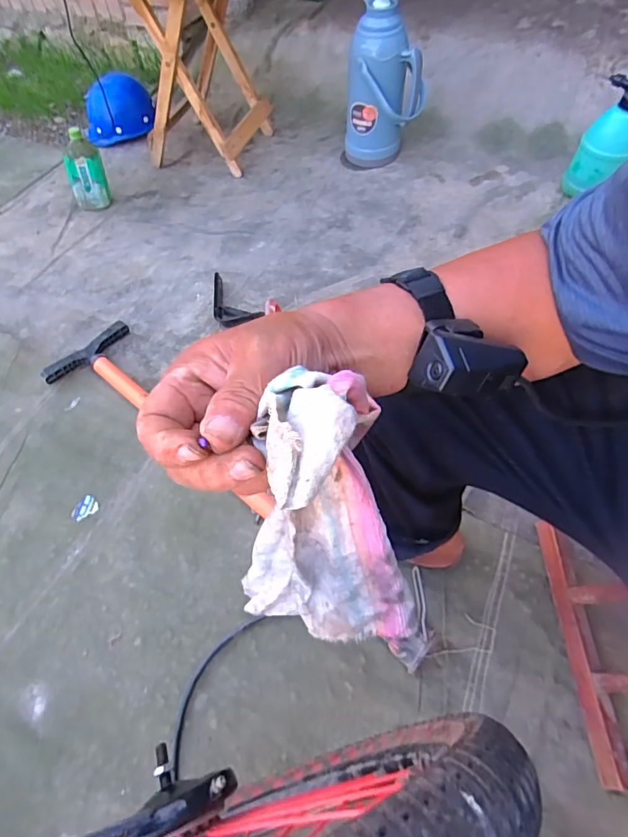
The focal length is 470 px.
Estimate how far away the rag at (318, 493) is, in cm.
25.5
